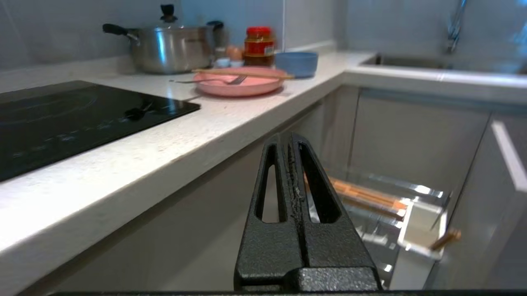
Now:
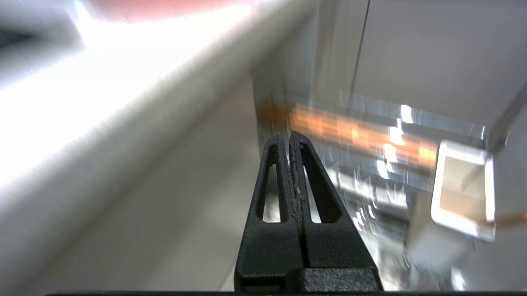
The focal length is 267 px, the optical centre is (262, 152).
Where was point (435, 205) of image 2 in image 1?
[401, 234]
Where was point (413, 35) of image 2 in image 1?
[387, 125]
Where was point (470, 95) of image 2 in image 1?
[434, 168]
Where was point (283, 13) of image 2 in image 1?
[297, 105]
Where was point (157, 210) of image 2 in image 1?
[221, 200]
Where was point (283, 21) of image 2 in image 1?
[297, 109]
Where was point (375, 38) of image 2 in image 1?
[362, 125]
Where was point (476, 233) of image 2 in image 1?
[430, 254]
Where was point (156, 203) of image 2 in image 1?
[221, 195]
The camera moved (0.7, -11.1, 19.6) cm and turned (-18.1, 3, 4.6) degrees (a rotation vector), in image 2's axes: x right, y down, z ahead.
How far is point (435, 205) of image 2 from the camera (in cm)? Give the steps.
Same point in image 1: (401, 234)
Lens distortion: small
With the camera's turn undone = (401, 234) rotated by (18.1, -3, -4.6) degrees = (381, 136)
Parallax in y = 136 - 205 = -69 px
Pixels from centre = 136 - 152 = -16 px
Depth = (focal length × move down - pixels from centre × move ahead) / parallax = (267 × (-11.1) - (-16) × 19.6) / (-69) = (-2963.7 - (-313.6)) / (-69) = -2650.1 / (-69) = 38.4 cm
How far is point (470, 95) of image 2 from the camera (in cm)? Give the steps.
Same point in image 1: (434, 168)
Lens distortion: small
With the camera's turn undone = (434, 168) rotated by (18.1, -3, -4.6) degrees = (418, 69)
Parallax in x = 418 - 470 = -52 px
Pixels from centre = 418 - 262 = 156 px
Depth = (focal length × move right - pixels from centre × move ahead) / parallax = (267 × 0.7 - 156 × 19.6) / (-52) = (186.9 - 3057.6) / (-52) = -2870.7 / (-52) = 55.2 cm
